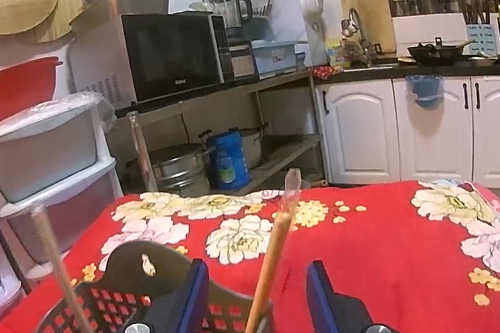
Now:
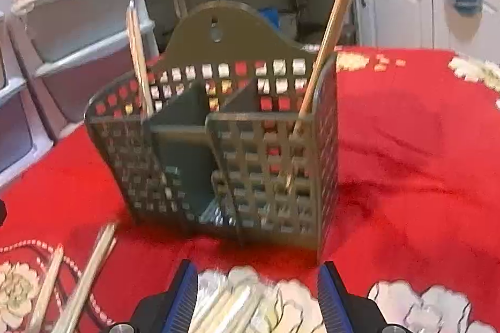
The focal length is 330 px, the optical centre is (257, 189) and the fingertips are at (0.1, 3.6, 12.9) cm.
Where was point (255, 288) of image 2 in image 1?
out of view
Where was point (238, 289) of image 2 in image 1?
out of view
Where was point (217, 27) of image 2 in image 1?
[150, 265]
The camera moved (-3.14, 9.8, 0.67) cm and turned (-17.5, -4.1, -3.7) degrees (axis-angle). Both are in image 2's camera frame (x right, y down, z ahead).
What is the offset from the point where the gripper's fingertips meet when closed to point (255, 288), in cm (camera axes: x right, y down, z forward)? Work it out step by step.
In image 1: out of view, so can't triangulate
Depth ≈ 21.0 cm
Right of the camera ≈ -0.1 cm
Down from the camera ≈ 6.6 cm
Offset = (right, down, depth) − fingertips = (-0.1, 6.6, 21.0) − (0.1, 3.6, 12.9) = (-0.2, 3.0, 8.1) cm
Between the fingers? no
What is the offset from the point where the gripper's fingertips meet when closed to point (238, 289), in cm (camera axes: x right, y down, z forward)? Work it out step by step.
In image 1: out of view, so can't triangulate
Depth ≈ 21.0 cm
Right of the camera ≈ -1.2 cm
Down from the camera ≈ 6.6 cm
Offset = (right, down, depth) − fingertips = (-1.2, 6.6, 21.0) − (0.1, 3.6, 12.9) = (-1.3, 3.0, 8.1) cm
Between the fingers? no
